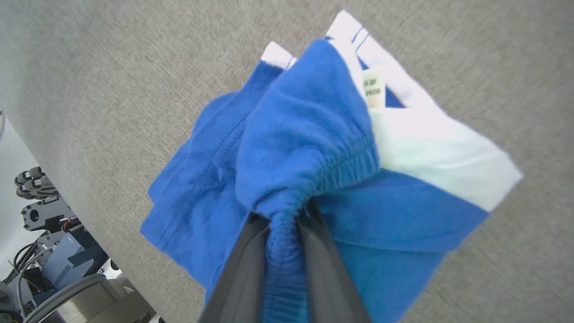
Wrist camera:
Query: Give the 3D distance separating the spot at pixel 126,107 and the small white label at 375,89. [millimeters]
Result: 173
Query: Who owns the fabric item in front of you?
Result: I can't tell from the photo.
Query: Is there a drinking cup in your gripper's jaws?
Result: No, there isn't.
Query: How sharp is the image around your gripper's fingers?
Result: The fingers look blurry and out of focus.
